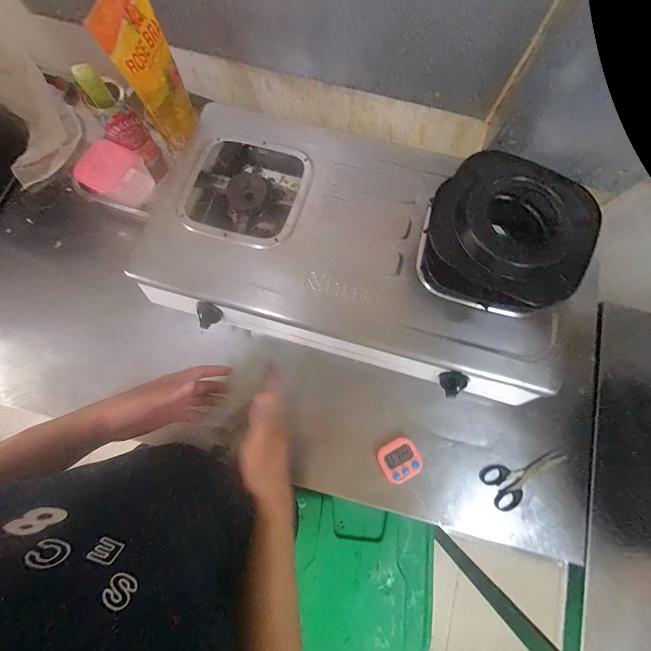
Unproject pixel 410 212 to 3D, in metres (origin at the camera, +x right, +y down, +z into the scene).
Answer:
(0.143, -0.189, 0.513)

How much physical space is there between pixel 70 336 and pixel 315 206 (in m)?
0.526

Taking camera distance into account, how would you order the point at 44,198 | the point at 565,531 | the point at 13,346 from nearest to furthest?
the point at 565,531, the point at 13,346, the point at 44,198

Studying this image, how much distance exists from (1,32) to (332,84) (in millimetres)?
625

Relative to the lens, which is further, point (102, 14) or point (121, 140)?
point (121, 140)

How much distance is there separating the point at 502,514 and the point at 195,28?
1.151 m

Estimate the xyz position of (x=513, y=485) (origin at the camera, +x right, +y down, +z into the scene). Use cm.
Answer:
(31.6, 26.8, 51.4)

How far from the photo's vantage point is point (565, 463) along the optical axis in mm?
515

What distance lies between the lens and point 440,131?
2.433ft

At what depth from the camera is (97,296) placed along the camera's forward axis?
0.610 meters

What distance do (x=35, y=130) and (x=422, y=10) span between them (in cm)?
82.9

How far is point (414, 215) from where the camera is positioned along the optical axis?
20.12 inches

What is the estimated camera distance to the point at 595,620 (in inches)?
23.89

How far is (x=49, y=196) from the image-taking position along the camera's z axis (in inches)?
24.88

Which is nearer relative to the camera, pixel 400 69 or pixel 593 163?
pixel 593 163

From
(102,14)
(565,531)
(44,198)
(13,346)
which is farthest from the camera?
(44,198)

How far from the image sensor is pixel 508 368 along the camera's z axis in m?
0.460

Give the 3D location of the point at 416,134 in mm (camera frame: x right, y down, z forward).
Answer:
(225, -473, 757)

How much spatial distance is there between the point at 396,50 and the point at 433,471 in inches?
33.16

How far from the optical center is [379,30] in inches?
24.29

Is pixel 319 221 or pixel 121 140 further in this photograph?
pixel 121 140

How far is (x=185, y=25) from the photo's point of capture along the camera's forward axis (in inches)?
26.70

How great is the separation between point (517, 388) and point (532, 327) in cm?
9.4
